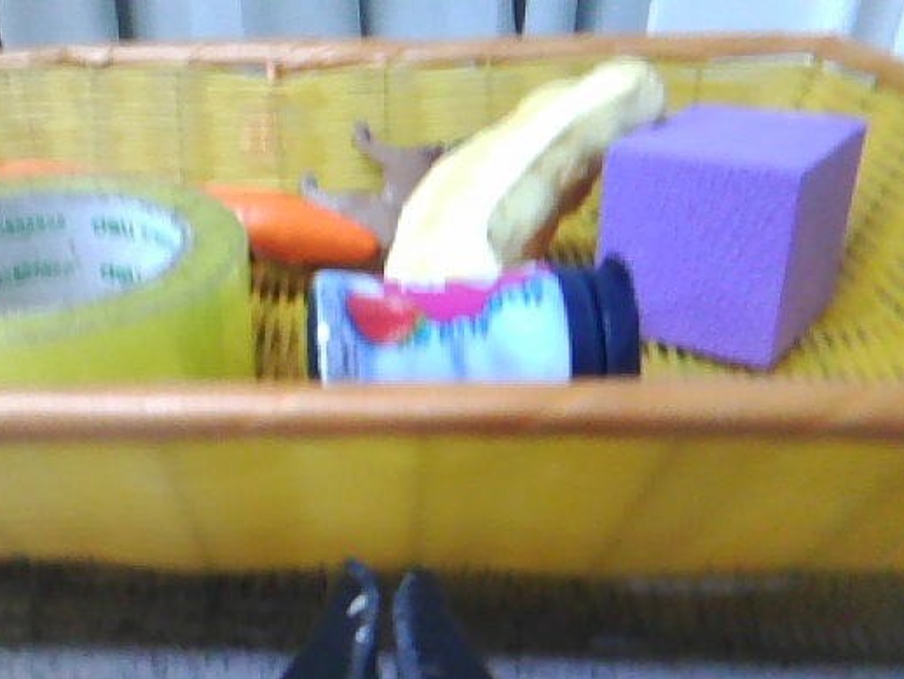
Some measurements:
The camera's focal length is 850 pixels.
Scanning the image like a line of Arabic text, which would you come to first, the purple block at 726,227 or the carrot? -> the purple block
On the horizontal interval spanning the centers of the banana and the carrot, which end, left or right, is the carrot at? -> left
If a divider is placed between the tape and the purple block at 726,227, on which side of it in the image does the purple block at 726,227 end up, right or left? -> right
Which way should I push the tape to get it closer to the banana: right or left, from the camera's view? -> right
